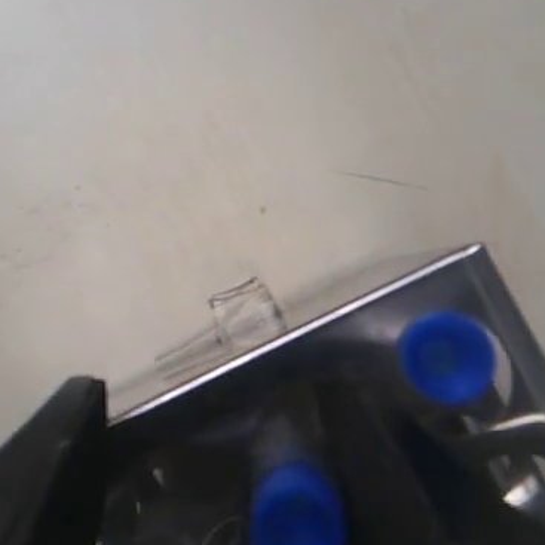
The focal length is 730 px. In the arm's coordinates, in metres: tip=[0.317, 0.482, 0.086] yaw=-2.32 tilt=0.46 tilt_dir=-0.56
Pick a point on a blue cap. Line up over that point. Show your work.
Blue cap: at (296, 530)
Going straight down, the gripper lands at: (223, 421)
Error right in the image ≈ 0.012 m
Error up in the image ≈ -0.007 m
Image right, in the arm's axes = (cos(yaw), sin(yaw)) = (cos(-2.32), sin(-2.32)) = (-0.681, -0.732)
Image up, in the arm's axes = (-sin(yaw), cos(yaw)) = (0.732, -0.681)
Move = error right · image right + error up · image up = 0.012 · (-0.681, -0.732) + (-0.007) · (0.732, -0.681) = (-0.013, -0.004) m
New position = tip + move = (0.317, 0.482) + (-0.013, -0.004) = (0.304, 0.478) m
Length of the move = √((-0.013)² + (-0.004)²) = 0.014 m
Lined up before the move (within 0.02 m)? 0.014 < 0.02, so yes
